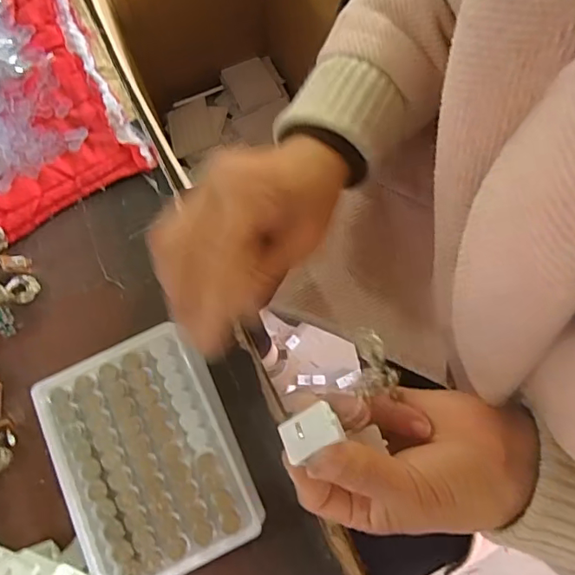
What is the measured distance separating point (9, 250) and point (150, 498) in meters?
0.20

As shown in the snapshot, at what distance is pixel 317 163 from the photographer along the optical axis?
0.28 metres

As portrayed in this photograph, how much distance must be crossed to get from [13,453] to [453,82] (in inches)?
13.23

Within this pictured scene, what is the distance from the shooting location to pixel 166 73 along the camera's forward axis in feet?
3.28

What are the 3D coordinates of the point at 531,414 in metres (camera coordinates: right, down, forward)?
(0.130, 0.066, 0.284)

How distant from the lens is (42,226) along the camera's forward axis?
0.36m

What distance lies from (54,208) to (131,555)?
0.764 ft

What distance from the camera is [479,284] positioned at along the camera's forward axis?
22.7 centimetres

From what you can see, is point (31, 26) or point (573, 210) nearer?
point (573, 210)

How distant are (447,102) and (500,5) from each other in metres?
0.05

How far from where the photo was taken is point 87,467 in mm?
295

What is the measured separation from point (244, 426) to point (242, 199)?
0.555 ft

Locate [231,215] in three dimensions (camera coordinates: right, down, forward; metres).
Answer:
(-0.028, -0.036, 0.245)

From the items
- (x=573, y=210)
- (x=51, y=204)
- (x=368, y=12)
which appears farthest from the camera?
(x=51, y=204)

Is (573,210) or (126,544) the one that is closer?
(573,210)

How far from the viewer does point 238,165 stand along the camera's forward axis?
0.841 feet

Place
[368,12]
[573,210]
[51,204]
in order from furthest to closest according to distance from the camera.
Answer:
[51,204] > [368,12] > [573,210]

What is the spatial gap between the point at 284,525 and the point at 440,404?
5.00 inches

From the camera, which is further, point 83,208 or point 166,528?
point 83,208

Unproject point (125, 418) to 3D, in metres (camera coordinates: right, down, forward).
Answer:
(-0.098, 0.077, 0.305)

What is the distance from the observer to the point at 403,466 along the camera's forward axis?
0.809 feet

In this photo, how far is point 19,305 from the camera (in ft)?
1.13

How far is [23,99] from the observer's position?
14.77 inches
